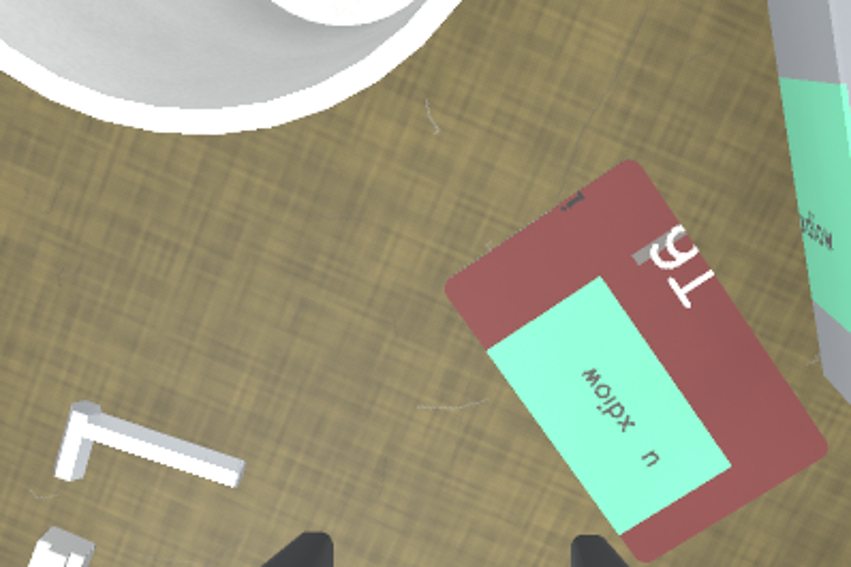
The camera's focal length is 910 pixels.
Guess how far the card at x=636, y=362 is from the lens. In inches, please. 8.4 inches.
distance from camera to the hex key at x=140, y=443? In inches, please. 8.4 inches.
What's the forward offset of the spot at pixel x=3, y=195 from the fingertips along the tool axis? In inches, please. 2.2 inches.
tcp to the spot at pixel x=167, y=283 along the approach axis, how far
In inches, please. 2.2 inches.
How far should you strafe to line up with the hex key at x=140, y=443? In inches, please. Left 3.0 inches.
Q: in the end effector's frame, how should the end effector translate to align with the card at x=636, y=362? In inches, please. Right 1.6 inches, up 0.7 inches.
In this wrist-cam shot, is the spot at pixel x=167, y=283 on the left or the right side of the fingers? Left.
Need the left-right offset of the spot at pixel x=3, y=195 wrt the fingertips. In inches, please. Left 4.2 inches.
